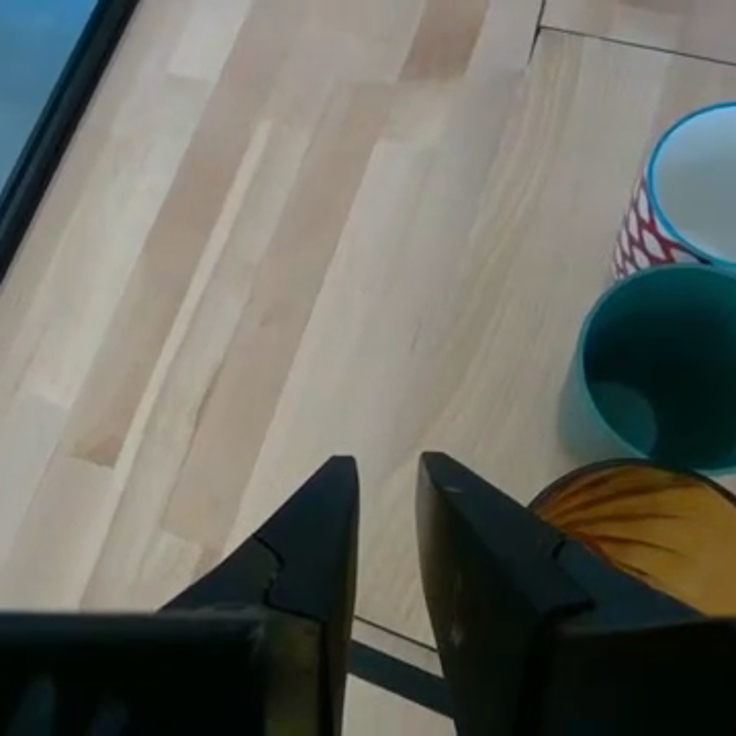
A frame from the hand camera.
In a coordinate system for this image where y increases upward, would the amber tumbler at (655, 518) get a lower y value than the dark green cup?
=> yes
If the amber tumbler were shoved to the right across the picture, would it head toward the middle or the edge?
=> the edge
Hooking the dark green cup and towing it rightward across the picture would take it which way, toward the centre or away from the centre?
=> away from the centre
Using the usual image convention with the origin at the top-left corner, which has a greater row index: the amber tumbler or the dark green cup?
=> the amber tumbler
